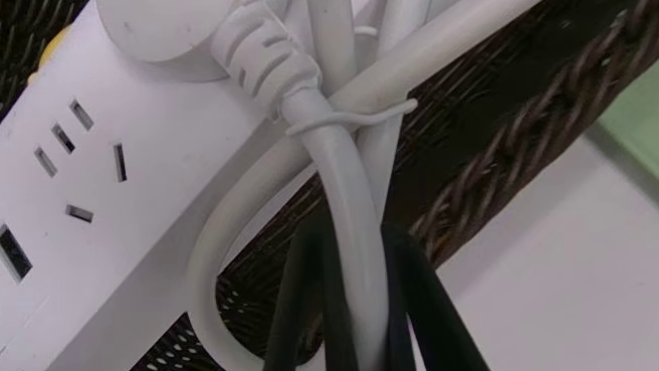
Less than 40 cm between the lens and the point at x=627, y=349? yep
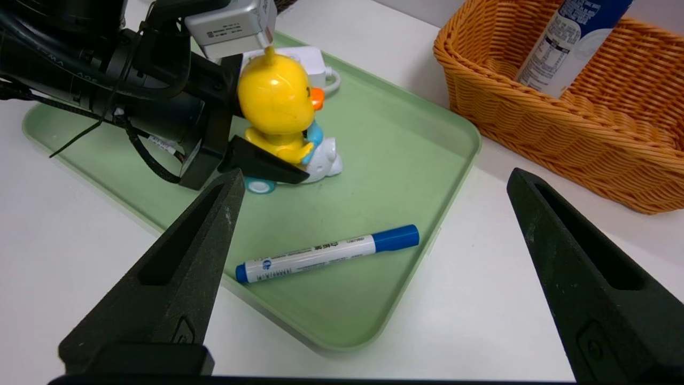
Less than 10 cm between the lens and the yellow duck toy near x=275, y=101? nope
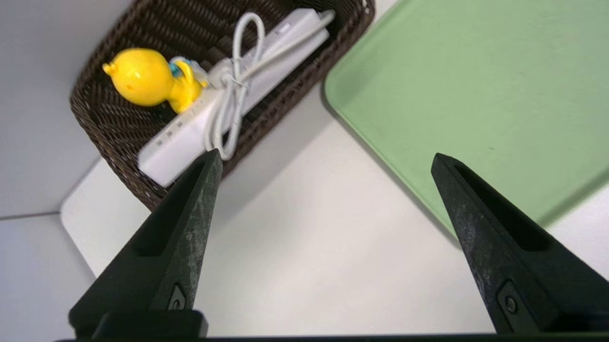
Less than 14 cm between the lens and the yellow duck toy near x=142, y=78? nope
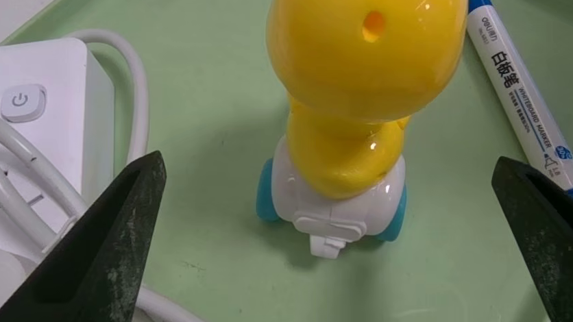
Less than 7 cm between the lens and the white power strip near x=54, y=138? nope
